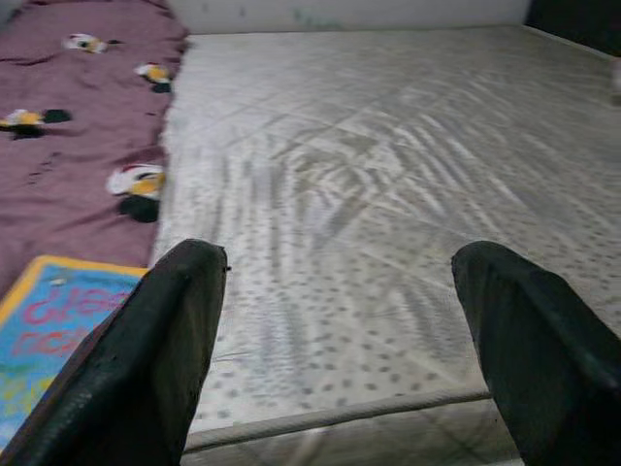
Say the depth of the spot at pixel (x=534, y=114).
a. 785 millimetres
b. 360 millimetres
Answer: a
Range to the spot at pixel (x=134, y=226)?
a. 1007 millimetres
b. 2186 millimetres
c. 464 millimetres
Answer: c
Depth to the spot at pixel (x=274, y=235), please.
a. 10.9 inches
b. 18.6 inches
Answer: b
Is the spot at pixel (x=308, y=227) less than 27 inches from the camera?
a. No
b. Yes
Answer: b
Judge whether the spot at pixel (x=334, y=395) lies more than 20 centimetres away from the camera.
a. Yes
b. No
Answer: a
